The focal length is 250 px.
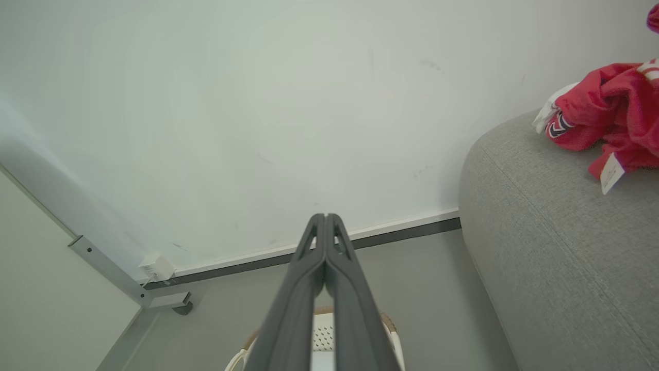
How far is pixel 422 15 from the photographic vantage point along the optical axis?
0.46 m

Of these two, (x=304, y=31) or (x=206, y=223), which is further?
(x=206, y=223)

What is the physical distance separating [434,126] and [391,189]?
184 mm

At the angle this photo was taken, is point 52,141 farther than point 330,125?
Yes

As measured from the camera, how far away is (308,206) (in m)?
0.71

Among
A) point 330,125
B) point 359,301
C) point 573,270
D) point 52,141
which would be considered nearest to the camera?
point 359,301

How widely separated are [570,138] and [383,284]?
493 mm

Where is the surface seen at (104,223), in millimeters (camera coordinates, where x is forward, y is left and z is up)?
(846, 793, -131)

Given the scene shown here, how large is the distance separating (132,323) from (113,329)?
0.06 metres

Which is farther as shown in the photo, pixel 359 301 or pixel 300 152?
pixel 300 152

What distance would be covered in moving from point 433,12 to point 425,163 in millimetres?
297

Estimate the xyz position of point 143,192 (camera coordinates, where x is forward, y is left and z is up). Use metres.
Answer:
(0.750, 0.568, -0.022)

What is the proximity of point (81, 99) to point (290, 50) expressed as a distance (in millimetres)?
557

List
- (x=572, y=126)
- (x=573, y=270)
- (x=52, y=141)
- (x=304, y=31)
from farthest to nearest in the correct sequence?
(x=52, y=141) → (x=304, y=31) → (x=572, y=126) → (x=573, y=270)

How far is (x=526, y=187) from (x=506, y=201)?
0.093ft

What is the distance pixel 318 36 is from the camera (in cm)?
49.8

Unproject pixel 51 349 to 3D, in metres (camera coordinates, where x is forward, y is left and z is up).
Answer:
(0.562, 0.717, -0.419)

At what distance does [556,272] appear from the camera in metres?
0.22

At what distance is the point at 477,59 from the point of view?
0.48 meters

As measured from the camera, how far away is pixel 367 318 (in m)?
0.06

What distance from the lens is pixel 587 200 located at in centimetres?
22.7

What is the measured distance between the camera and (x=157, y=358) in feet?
2.29

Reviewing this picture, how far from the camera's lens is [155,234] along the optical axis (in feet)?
2.77
